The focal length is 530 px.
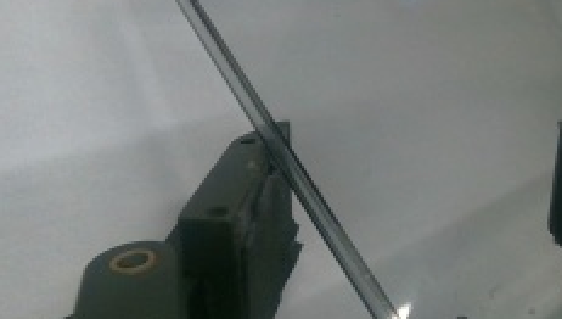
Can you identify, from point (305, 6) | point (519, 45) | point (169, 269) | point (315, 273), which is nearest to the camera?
point (169, 269)

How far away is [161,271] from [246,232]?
1.1cm

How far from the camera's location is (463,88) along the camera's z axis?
0.160 metres

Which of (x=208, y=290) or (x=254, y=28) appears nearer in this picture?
(x=208, y=290)

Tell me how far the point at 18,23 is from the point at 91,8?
0.047 feet

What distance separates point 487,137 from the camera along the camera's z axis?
0.511 ft

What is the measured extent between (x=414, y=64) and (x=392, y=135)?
0.033 metres

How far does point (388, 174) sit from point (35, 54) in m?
0.077

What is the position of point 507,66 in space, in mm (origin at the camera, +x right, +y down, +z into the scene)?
(80, -33, 177)

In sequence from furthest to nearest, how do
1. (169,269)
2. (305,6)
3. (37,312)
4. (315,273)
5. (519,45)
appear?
(519,45) → (305,6) → (315,273) → (37,312) → (169,269)

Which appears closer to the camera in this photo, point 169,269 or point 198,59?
point 169,269

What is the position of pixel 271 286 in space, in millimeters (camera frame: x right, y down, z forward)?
(-1, 19, 82)

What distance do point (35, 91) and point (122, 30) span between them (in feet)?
0.075

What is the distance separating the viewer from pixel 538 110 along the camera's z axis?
17.5 cm

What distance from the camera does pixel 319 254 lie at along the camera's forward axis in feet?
0.359

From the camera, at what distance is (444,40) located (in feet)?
0.544

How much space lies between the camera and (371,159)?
0.123 m

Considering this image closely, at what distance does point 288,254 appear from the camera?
0.310 feet

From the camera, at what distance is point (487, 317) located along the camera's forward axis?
0.396ft

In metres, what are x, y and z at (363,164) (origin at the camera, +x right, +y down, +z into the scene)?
(0.019, 0.001, 0.121)

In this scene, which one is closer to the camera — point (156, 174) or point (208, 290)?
point (208, 290)

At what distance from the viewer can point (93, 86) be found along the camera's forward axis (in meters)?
0.111

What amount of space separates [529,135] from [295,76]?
9.1 cm
